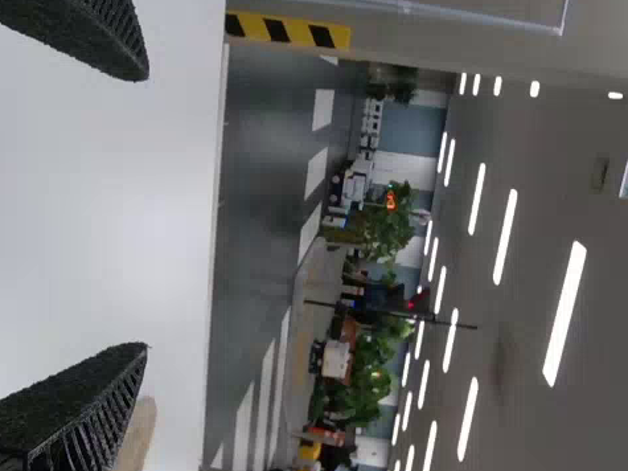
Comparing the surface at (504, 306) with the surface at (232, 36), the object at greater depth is the surface at (504, 306).
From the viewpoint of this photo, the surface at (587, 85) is 7.8 ft away.
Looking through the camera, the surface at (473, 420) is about 23.4 ft away.
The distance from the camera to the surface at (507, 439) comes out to 18.2 ft.
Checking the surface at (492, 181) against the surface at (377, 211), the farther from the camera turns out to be the surface at (377, 211).
